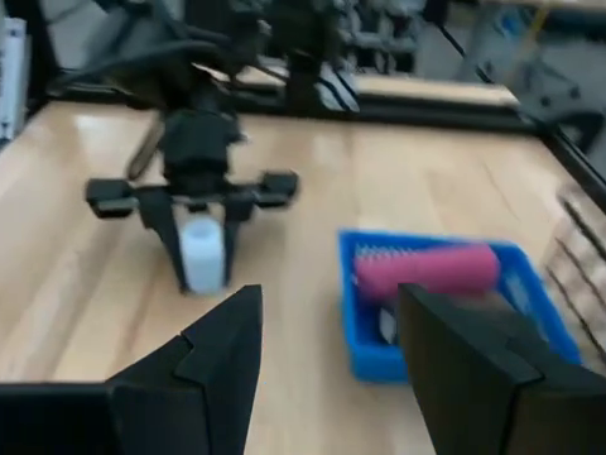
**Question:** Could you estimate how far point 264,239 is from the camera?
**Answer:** 407mm

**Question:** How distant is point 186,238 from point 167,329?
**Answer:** 74mm

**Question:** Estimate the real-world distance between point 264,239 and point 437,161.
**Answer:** 277mm

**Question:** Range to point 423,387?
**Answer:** 89mm

